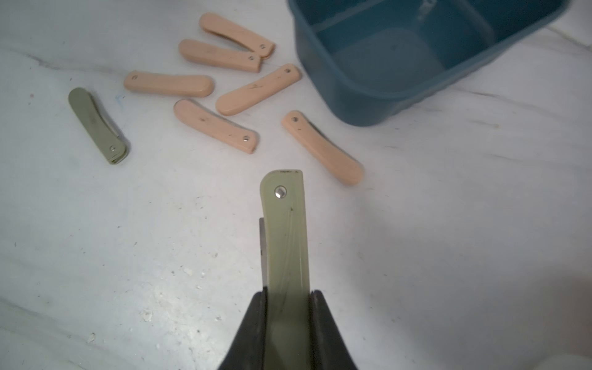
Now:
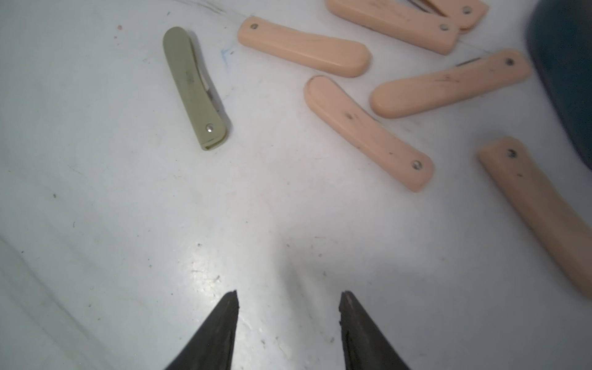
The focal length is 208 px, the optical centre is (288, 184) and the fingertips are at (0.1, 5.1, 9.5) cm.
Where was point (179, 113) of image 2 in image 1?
[89, 145]
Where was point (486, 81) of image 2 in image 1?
[276, 83]
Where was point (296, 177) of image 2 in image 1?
[179, 165]
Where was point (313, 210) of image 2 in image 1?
[193, 182]
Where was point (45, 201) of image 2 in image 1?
out of view
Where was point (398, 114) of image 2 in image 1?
[234, 112]
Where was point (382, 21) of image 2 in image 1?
[215, 60]
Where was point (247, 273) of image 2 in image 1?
[155, 233]
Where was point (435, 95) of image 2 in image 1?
[251, 97]
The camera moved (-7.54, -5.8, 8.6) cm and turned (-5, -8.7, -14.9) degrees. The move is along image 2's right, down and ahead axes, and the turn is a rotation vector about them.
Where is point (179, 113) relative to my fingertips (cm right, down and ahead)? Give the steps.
In image 1: (89, 145)
Lens distortion: small, but non-square pixels can throw off triangulation
Estimated depth ≈ 16.2 cm
Right of the camera ≈ -8.5 cm
Down from the camera ≈ -5.2 cm
Offset = (right, down, depth) − fingertips = (-8.5, -5.2, 16.2) − (0.1, 5.1, 9.5) = (-8.6, -10.3, 6.7) cm
Between the fingers? no
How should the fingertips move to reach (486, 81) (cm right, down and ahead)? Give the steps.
In image 1: (276, 83)
Lens distortion: small
Without the rotation = (276, 83) rotated by (5, 8.7, 14.9) degrees = (338, 63)
Parallax in x = 338 − 486 = -148 px
Pixels from centre = 338 − 288 = 50 px
Depth = (focal length × move right − pixels from centre × move ahead) ÷ parallax = (208 × (-7.54) − 50 × 8.6) ÷ (-148) = (-1568.32 − 430) ÷ (-148) = -1998.32 ÷ (-148) = 13.5 cm
Right of the camera ≈ 12.9 cm
Down from the camera ≈ -6.3 cm
Offset = (right, down, depth) − fingertips = (12.9, -6.3, 13.5) − (0.1, 5.1, 9.5) = (12.8, -11.4, 4.0) cm
Between the fingers? no
